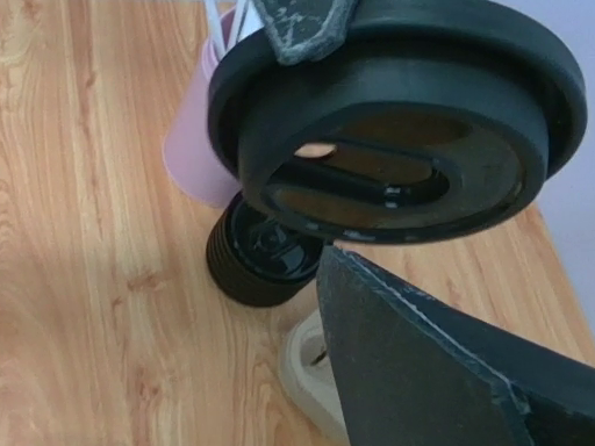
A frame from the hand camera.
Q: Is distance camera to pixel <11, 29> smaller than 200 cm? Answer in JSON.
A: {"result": true}
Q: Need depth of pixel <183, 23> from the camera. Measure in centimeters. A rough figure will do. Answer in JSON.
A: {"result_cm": 78}
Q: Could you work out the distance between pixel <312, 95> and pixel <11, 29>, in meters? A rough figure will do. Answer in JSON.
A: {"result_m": 0.62}
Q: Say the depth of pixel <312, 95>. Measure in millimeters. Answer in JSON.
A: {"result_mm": 165}
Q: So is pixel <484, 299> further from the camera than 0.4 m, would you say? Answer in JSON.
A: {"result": true}
